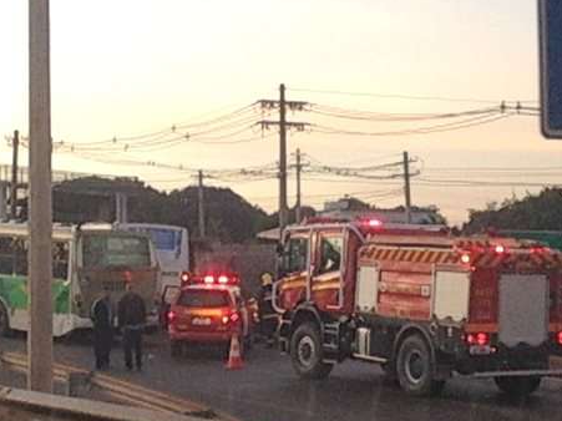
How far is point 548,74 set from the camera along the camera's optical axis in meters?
4.31

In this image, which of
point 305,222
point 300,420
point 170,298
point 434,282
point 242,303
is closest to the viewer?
point 300,420

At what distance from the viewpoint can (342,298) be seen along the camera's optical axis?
75.3ft

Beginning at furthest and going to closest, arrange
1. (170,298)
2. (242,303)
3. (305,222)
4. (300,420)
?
(170,298), (242,303), (305,222), (300,420)

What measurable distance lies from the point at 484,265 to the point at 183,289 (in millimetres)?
11211

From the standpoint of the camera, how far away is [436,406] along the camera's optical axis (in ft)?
63.3

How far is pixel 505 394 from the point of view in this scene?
2114 cm

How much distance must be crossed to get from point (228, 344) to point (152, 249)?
649 centimetres

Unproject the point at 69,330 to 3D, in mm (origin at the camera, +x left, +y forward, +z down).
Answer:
(5587, 32206, 3172)

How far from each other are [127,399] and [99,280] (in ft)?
64.4

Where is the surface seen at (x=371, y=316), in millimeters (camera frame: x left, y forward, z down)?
(-1622, 21931, 1901)

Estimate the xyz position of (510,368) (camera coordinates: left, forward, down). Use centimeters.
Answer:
(-372, 1999, 256)

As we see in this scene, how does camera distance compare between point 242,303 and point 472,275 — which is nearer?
point 472,275

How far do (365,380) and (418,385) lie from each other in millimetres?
3402

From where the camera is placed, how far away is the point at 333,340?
22919mm

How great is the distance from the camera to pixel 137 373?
24.7 meters

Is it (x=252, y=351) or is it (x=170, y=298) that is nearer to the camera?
(x=252, y=351)

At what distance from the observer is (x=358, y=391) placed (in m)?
21.4

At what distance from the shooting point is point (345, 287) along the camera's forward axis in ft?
75.1

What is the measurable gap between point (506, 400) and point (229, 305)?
976 centimetres

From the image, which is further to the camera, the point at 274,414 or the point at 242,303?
the point at 242,303

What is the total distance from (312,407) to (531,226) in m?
57.0

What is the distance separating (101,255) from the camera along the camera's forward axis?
32795 mm
